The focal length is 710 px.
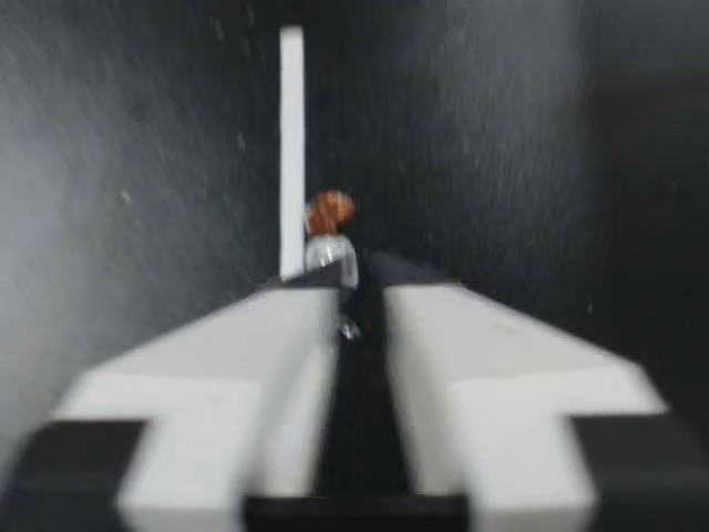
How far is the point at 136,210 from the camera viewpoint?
245mm

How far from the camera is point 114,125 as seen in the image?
0.25 metres

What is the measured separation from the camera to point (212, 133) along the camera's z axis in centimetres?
25.1

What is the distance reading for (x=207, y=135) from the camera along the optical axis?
251 mm
